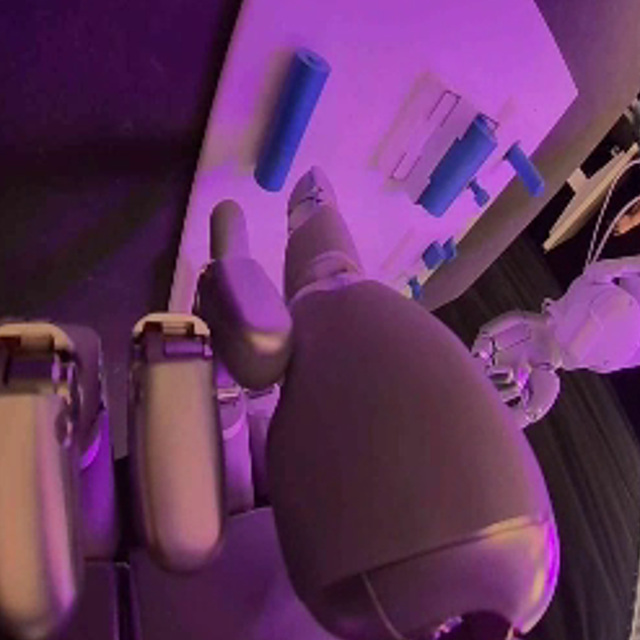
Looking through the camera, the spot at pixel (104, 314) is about 0.16 metres away.
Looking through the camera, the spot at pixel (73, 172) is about 0.10 metres away.
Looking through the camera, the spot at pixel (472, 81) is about 0.19 metres away.
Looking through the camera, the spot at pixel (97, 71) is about 0.08 metres away.
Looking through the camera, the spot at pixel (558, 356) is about 0.37 metres away.
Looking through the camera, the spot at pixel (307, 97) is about 0.11 metres away.
